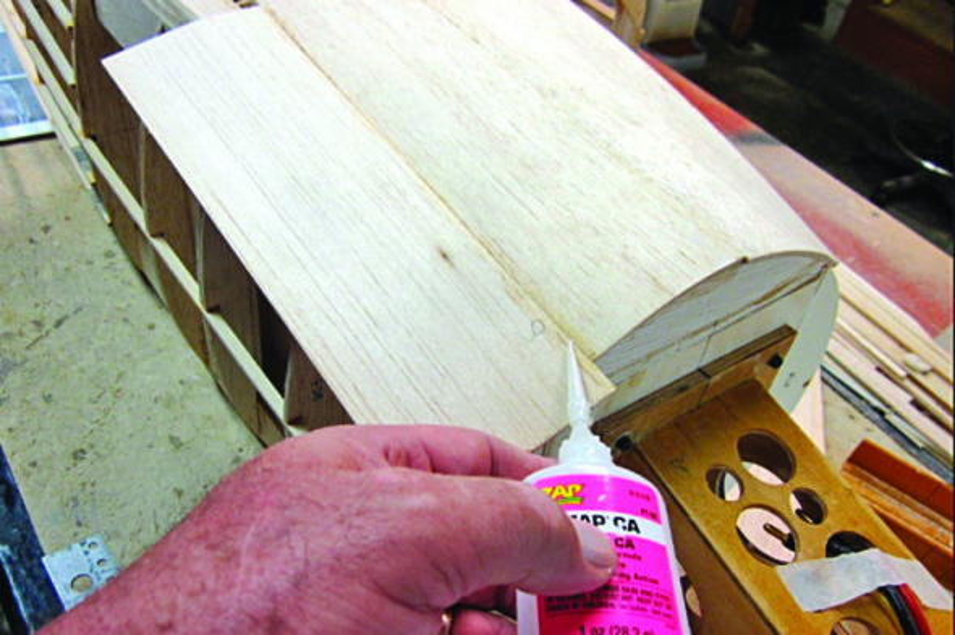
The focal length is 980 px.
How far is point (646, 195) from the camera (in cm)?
32.4
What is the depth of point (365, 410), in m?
0.283
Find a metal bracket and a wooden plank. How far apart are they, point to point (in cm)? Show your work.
Metal bracket: pixel (81, 571), depth ≈ 35.2 cm
Wooden plank: pixel (355, 229), depth ≈ 32.3 cm
Gap across the image ≈ 15.8 cm
Depth gap = 35.2 - 32.3 = 2.9 cm
Distance = √(gap across the image² + depth gap²) = √(15.8² + 2.9²) = 16.1 cm
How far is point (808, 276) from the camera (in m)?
0.332
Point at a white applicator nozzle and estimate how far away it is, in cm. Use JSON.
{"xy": [580, 420], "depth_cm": 25.4}
